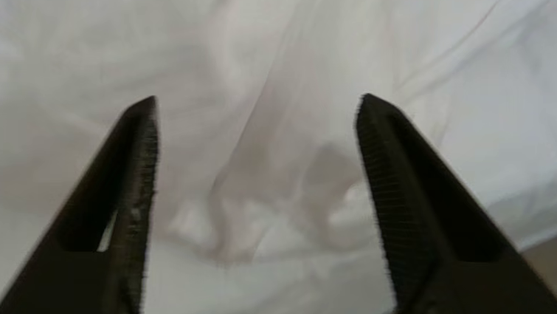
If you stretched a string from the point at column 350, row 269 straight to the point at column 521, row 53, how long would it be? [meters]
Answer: Roughly 0.291 m in a straight line.
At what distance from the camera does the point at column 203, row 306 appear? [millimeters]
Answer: Looks like 363 mm.
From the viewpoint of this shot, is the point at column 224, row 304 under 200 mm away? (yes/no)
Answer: No.
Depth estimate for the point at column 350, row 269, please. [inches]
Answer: 16.4 in.
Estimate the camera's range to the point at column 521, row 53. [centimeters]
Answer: Estimated at 51.7 cm.
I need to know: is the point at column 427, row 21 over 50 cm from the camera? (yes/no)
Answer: No.
